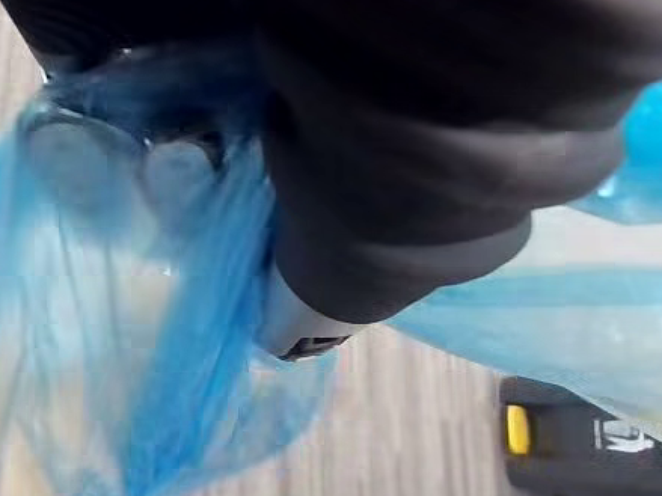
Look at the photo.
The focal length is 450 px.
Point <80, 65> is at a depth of 80 millimetres.
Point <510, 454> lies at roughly 1304 millimetres from the camera.
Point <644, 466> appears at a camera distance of 1135 millimetres.
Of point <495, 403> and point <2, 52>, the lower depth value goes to point <2, 52>.
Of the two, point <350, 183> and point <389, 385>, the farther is point <389, 385>.
